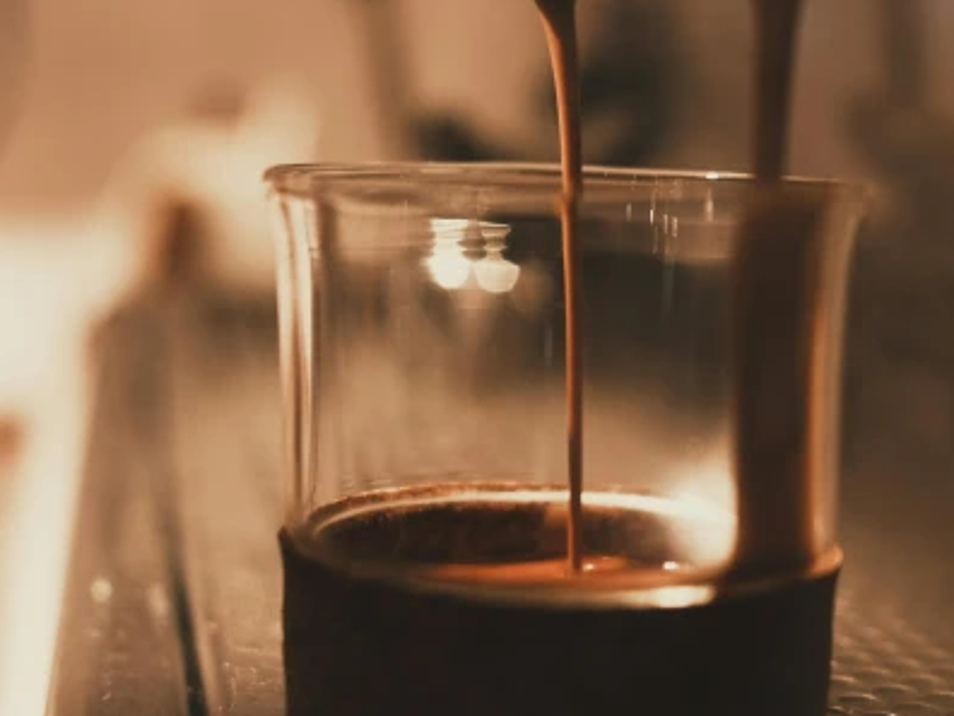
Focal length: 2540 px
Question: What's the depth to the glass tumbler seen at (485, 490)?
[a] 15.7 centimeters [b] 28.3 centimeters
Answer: b

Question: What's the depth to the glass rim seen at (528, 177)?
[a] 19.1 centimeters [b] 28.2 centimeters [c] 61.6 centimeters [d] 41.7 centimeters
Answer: b

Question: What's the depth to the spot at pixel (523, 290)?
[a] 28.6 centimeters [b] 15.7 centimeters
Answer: a

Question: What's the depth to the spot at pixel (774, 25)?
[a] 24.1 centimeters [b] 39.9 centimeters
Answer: a

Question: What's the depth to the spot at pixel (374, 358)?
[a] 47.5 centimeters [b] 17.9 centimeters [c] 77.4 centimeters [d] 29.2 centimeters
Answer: d

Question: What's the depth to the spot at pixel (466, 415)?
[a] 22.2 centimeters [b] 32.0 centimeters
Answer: b

